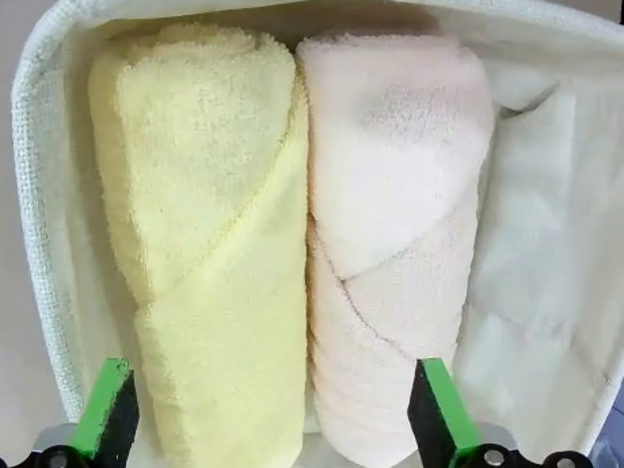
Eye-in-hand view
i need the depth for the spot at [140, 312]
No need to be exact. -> It's about 18 cm away.
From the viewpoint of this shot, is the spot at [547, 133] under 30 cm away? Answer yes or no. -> yes
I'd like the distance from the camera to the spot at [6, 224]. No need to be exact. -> The spot at [6, 224] sits about 22 cm away.
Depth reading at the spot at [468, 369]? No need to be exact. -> Estimated at 29 cm.
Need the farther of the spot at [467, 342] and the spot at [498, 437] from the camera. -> The spot at [467, 342], by depth.
